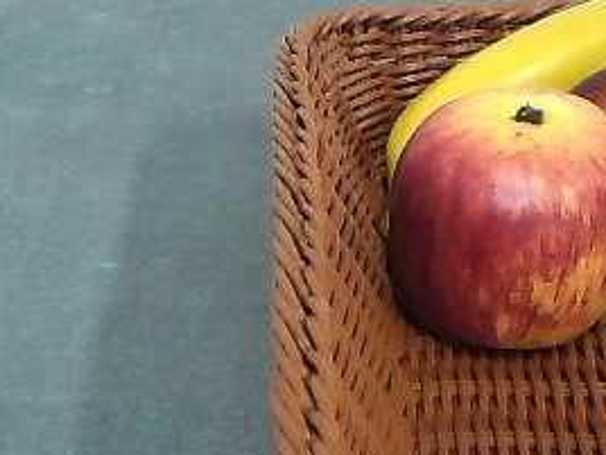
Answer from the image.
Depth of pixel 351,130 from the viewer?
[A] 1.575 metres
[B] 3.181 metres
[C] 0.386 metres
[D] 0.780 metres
[C]

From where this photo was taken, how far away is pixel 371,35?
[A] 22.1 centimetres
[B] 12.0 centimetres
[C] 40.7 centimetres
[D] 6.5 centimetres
[C]

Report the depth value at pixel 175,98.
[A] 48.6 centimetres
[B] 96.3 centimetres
[A]

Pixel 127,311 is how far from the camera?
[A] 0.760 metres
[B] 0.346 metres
[B]

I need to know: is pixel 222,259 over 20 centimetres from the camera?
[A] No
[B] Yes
[B]

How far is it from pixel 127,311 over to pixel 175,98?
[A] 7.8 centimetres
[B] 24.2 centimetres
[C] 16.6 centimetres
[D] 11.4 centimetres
[C]

